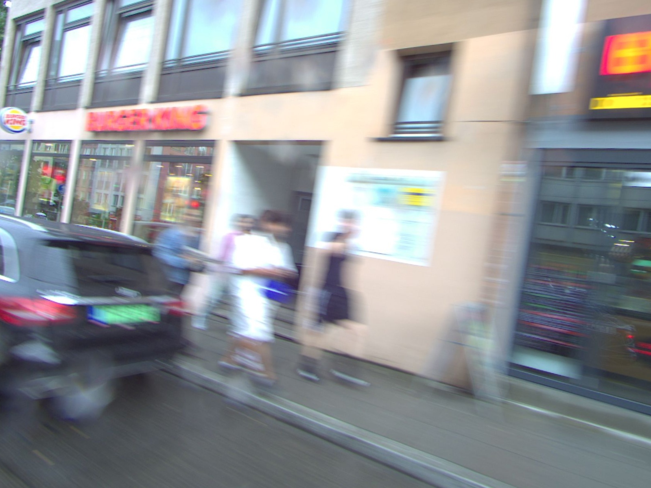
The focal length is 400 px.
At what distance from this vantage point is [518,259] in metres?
4.52

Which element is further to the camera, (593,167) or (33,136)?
(33,136)

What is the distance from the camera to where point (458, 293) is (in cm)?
481

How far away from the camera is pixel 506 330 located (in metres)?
4.49

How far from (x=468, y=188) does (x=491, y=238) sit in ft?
2.07

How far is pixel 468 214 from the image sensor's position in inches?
190

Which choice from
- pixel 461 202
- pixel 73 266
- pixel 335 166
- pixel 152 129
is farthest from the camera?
pixel 152 129

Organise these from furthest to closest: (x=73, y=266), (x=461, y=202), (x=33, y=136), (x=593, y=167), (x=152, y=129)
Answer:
(x=33, y=136) → (x=152, y=129) → (x=461, y=202) → (x=593, y=167) → (x=73, y=266)

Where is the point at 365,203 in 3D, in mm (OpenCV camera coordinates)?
(558, -534, 5539)

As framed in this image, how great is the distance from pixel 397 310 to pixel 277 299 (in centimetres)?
196

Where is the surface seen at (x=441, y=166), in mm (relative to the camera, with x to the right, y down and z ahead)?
(1452, -921, 5040)

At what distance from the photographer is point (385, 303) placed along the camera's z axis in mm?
5249

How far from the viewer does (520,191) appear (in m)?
4.57

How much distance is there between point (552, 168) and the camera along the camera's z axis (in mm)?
4485

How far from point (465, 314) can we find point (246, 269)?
7.76 ft

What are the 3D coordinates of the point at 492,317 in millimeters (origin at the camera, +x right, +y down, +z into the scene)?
(1855, 785, 4445)

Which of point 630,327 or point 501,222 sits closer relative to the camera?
point 501,222

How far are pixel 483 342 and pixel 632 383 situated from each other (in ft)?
7.12

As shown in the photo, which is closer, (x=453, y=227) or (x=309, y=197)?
(x=453, y=227)

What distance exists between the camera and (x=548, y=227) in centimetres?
450

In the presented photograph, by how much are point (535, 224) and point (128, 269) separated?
4383 mm

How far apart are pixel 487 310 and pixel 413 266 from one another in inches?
40.6

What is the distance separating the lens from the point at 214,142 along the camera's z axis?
7.16 m
